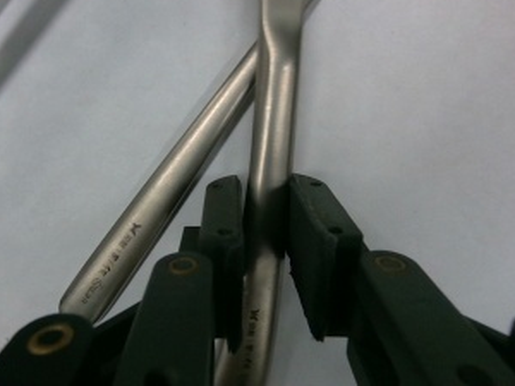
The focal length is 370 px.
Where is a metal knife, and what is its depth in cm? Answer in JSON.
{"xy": [162, 198], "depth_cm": 11.0}
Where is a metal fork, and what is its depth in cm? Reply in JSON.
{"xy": [270, 129], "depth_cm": 9.1}
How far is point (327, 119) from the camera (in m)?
0.108
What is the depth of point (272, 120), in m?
0.091
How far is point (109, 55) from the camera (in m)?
0.108
